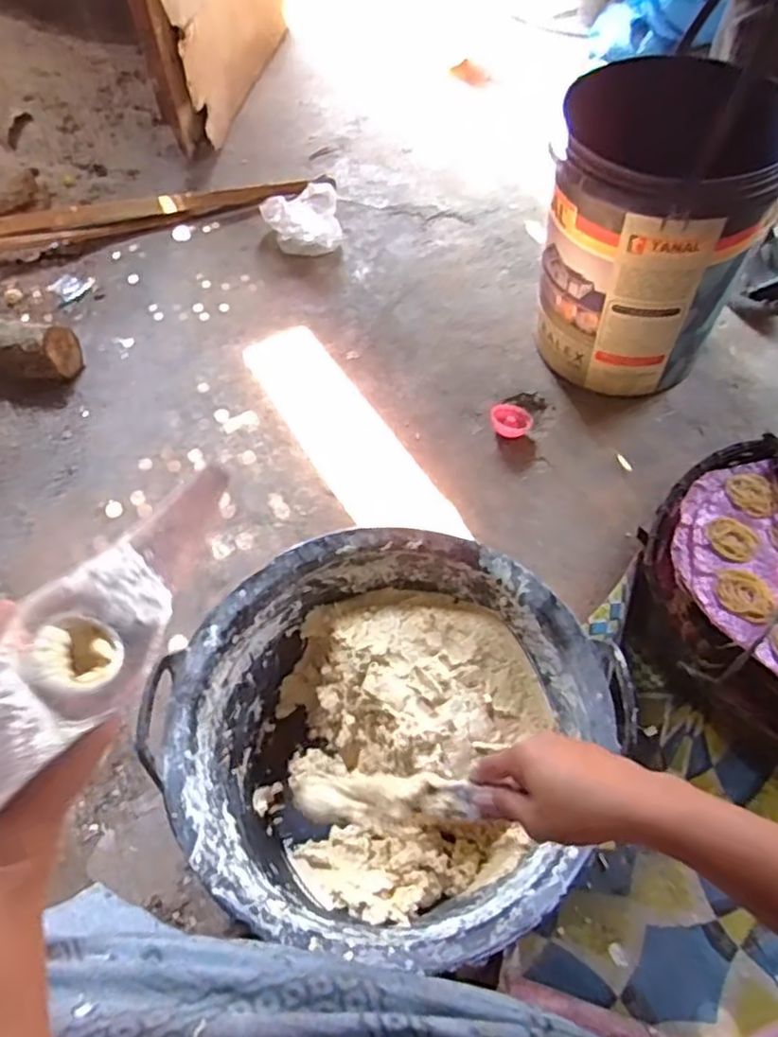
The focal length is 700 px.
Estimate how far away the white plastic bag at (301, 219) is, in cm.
132.7
